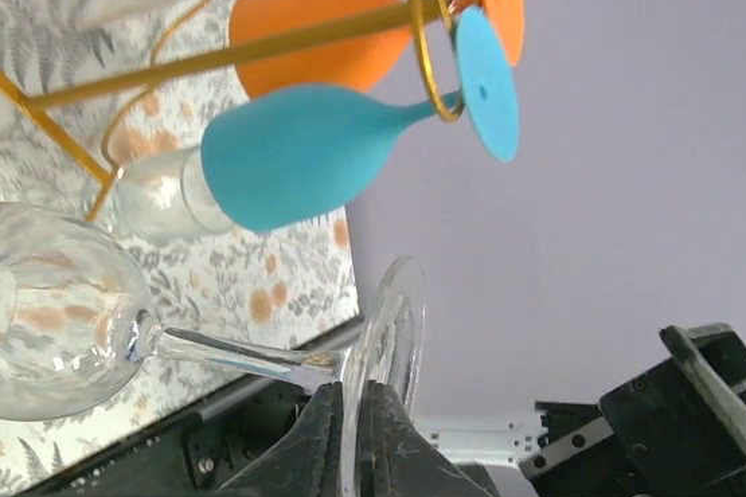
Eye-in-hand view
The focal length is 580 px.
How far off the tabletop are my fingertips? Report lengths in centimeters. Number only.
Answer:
34.4
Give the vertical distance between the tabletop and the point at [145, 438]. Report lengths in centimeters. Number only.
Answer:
0.0
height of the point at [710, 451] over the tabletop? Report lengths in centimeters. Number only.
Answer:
43.0
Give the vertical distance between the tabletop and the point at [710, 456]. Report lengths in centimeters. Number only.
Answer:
43.0
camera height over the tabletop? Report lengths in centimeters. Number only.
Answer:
41.4
